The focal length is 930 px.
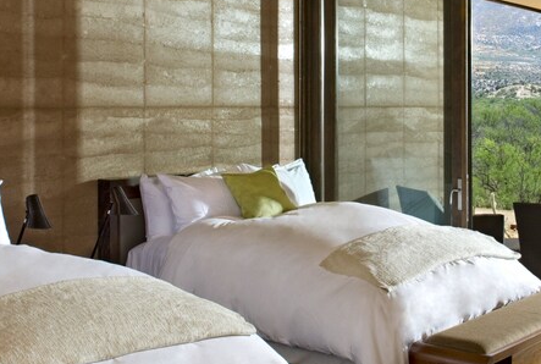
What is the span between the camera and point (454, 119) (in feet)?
19.6

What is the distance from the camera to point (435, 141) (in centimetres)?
611

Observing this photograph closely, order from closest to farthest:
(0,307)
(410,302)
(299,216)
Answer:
(0,307)
(410,302)
(299,216)

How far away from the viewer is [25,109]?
523 cm

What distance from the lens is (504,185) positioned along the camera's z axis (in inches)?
451

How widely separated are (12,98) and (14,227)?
70 cm

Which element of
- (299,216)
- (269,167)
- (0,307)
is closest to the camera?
(0,307)

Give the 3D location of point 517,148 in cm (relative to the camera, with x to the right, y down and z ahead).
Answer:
(307, -42, 1140)

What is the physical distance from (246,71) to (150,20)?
0.85 m

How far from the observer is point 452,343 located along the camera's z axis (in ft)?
12.5

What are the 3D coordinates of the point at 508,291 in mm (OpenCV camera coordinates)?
(1175, 538, 4471)

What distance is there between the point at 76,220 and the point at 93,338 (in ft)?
8.70

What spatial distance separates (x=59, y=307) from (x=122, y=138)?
9.03ft

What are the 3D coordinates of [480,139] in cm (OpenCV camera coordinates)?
(263, -53, 1149)

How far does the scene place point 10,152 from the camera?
515 centimetres

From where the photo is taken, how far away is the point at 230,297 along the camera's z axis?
4521 mm

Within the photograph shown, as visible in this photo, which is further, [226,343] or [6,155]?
[6,155]

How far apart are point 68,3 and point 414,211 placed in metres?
2.56

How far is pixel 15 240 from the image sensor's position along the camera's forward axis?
5121 mm

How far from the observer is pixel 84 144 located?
552 cm

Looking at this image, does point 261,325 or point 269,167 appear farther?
point 269,167

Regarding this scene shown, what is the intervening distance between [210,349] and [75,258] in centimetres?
84
